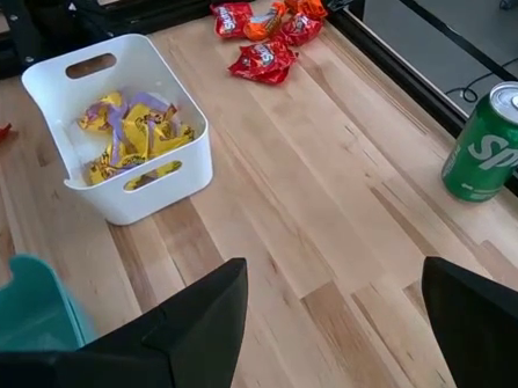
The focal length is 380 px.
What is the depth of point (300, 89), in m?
0.51
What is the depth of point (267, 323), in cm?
34.6
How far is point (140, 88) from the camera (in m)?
0.46
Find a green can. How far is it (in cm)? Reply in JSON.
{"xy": [502, 133], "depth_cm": 33.0}
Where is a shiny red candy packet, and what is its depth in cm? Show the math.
Position in the image: (230, 17)
Edge pixels: (216, 20), (248, 20)
Size in the image = 248 - 216 = 32 px
Physical size ≈ 4.9 cm
Distance = focal length * physical size / size in the image = 380 * 4.9 / 32 = 58.2 cm
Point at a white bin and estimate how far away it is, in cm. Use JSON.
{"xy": [139, 73], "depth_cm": 45.4}
